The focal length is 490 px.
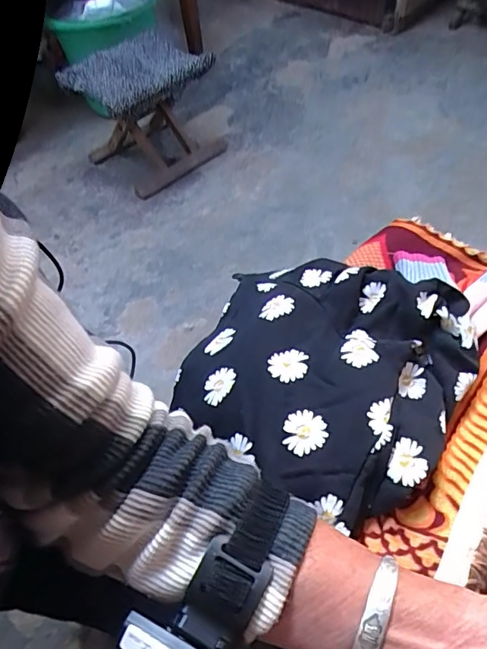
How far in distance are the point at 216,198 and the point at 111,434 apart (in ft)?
3.53

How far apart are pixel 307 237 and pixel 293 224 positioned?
1.98 inches

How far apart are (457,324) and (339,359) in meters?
0.13

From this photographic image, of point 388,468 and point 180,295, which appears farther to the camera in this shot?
point 180,295

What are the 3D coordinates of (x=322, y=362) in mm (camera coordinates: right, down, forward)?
(68, 32, 419)

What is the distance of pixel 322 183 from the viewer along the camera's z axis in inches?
49.33

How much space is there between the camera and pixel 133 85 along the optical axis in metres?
1.13

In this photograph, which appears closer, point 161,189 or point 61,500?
point 61,500

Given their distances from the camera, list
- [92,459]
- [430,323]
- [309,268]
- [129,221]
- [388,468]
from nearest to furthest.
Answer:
[92,459] < [388,468] < [430,323] < [309,268] < [129,221]

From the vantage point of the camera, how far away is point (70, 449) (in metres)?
0.23

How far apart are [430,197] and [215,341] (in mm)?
912

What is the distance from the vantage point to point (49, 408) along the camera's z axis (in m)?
0.22

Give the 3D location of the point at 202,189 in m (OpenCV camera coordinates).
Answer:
(-0.110, -0.360, 1.297)

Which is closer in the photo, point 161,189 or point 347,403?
point 347,403

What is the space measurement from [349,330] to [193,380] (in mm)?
153

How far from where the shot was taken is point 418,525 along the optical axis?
0.38m

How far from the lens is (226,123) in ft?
4.98

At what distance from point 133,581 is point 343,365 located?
23.7cm

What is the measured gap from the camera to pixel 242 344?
0.45 m

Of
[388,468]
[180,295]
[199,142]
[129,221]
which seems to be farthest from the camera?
[199,142]

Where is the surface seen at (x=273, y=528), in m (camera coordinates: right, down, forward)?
(0.016, 0.109, 0.259)

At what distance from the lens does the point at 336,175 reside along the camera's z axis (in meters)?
1.24

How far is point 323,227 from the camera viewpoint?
1194 millimetres
